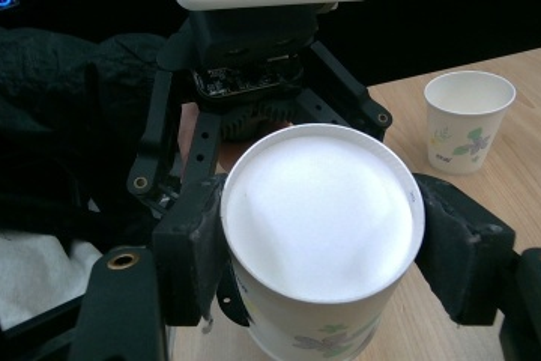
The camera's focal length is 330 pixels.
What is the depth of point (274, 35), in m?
0.121
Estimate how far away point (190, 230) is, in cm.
6.7
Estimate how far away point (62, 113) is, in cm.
26.4
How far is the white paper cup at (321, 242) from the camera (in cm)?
7.9
